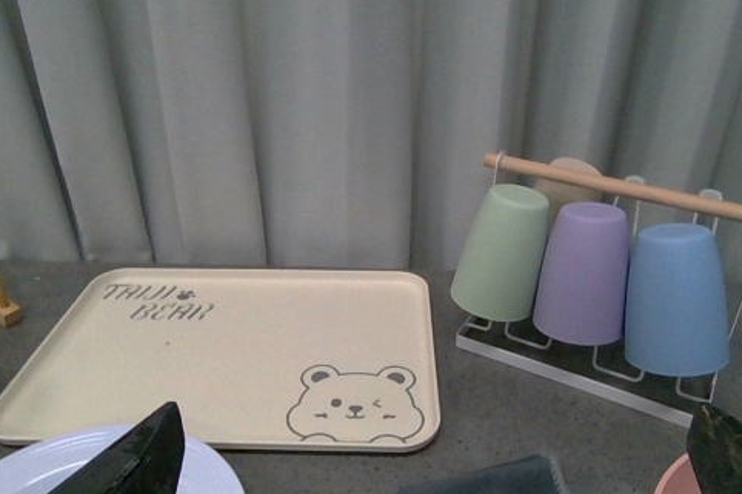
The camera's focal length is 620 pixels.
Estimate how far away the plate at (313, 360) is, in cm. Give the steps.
Physical span ≈ 39.1 cm
Opposite edges: (30, 356), (434, 362)
Span in pixels = √((434 − 30)² + (362 − 356)²) = 404 px
Depth = focal length × physical span ÷ span in pixels = 620 × 39.1 ÷ 404 = 60.0 cm
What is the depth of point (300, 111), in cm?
66.7
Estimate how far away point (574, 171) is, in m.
0.55
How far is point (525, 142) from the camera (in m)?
0.72
